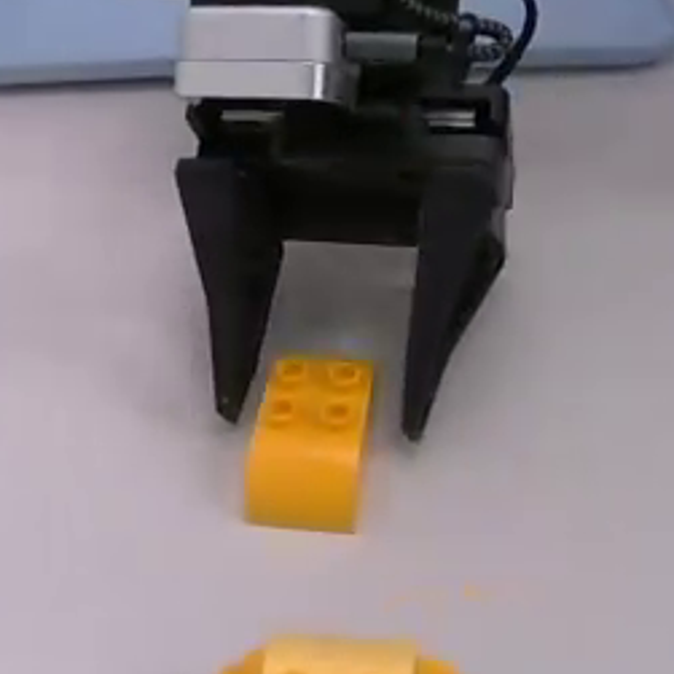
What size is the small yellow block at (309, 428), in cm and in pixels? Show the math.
Real span ≈ 5.0 cm
Edge pixels: (298, 526), (318, 361)
Span in pixels = √((318 - 298)² + (526 - 361)²) = 166 px
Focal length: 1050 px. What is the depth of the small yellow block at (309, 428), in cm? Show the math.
Distance from the camera = focal length · real span / span in pixels = 1050 · 5.0 / 166 = 31.6 cm
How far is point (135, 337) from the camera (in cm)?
36.8
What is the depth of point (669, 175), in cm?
43.2
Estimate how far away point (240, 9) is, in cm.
26.2
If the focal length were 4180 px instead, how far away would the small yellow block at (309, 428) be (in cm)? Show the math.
Distance from the camera = focal length · real span / span in pixels = 4180 · 5.0 / 166 = 125.9 cm
